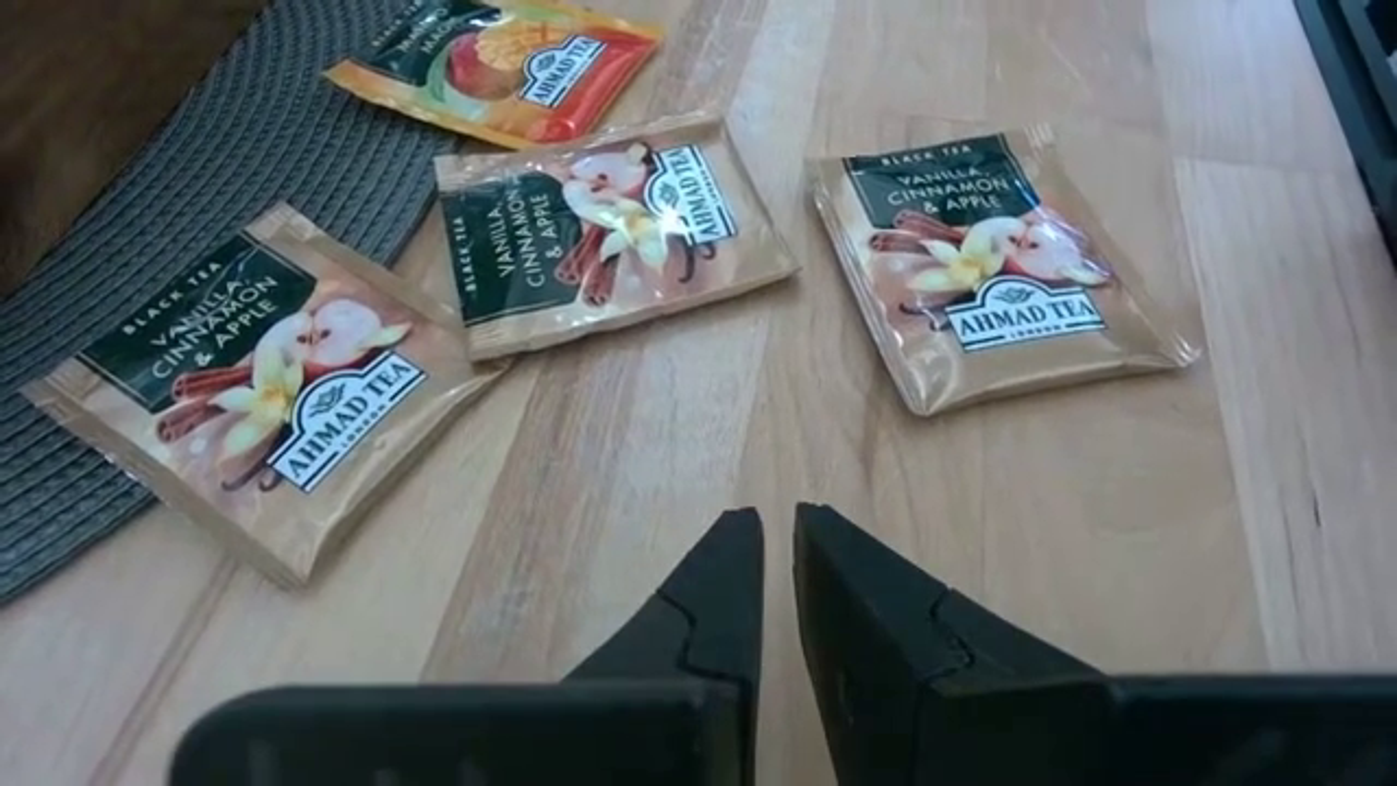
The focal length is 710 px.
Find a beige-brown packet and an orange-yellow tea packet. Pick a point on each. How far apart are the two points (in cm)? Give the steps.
Beige-brown packet: pixel (265, 394), depth ≈ 14.7 cm
Orange-yellow tea packet: pixel (507, 68), depth ≈ 20.1 cm
Difference in the image plane ≈ 10.0 cm
Depth difference = 20.1 − 14.7 = 5.4 cm
Straight-line distance = √(difference in the image plane² + depth difference²) = √(10.0² + 5.4²) = 11.4 cm
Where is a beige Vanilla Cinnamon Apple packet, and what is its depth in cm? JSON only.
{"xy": [987, 265], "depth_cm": 15.9}
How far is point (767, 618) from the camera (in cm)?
12.3
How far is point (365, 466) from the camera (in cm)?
13.7
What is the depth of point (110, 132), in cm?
18.9
